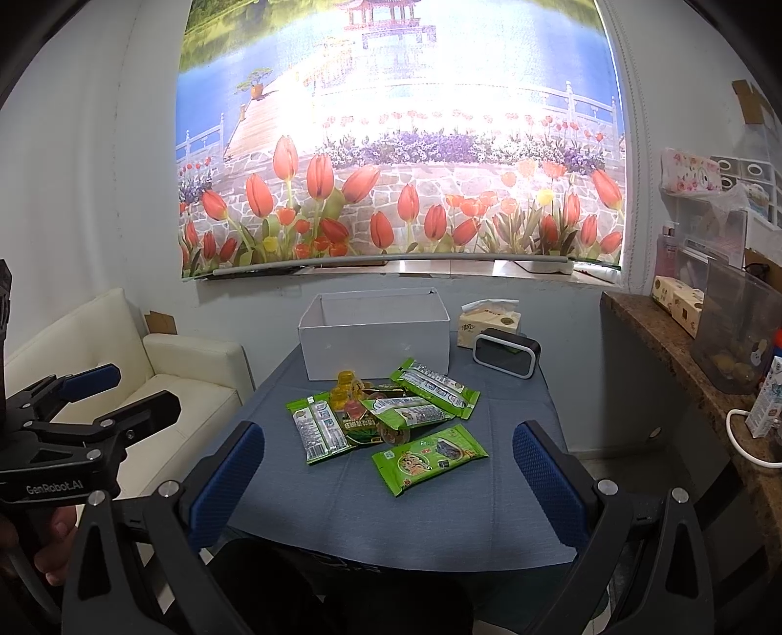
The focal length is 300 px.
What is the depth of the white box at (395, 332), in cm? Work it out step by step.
Actual size ≈ 28.0 cm
Edges: (299, 338), (449, 330)
Size in pixels = √((449 - 299)² + (338 - 330)²) = 150 px
Distance from the camera = focal length · actual size / size in pixels = 300 · 28.0 / 150 = 56.0 cm
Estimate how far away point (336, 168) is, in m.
0.691
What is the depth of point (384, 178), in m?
0.691
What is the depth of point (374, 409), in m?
0.415
